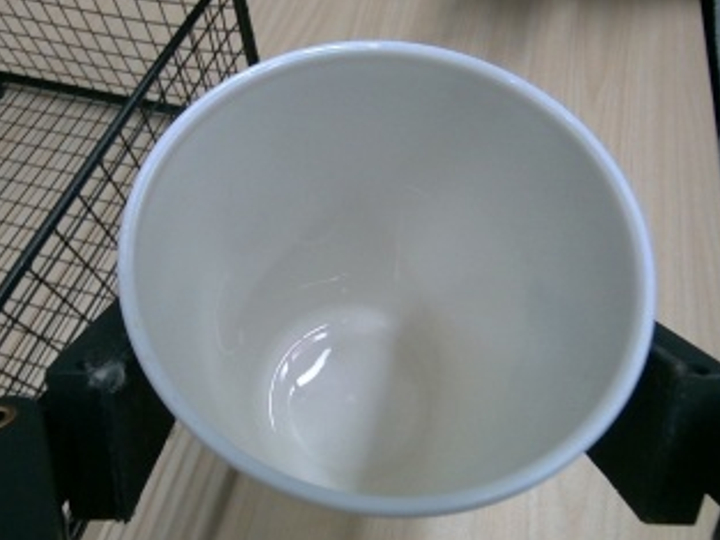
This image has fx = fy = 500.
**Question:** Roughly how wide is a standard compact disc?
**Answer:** A standard compact disc is about 12 centimetres across.

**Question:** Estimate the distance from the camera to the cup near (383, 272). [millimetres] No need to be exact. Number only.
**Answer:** 118

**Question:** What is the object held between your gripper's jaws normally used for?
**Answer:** Holding drinks

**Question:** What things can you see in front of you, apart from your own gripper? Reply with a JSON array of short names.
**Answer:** ["white cup", "black wire basket", "light wooden surface"]

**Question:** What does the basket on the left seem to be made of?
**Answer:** It seems to be made of black metal wire.

